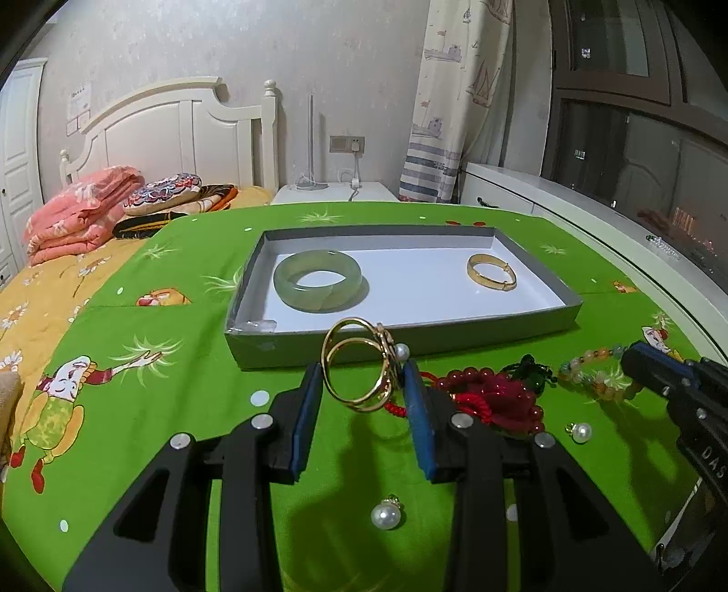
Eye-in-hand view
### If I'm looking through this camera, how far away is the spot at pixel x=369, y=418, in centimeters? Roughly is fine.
About 15 cm.

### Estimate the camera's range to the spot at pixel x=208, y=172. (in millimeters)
About 1169 mm.

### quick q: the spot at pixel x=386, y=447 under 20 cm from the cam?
Yep.

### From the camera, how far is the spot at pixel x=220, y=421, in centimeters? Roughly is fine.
About 14 cm.

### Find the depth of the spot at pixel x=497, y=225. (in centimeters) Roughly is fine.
About 44 cm.

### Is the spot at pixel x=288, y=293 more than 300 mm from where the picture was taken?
Nope.

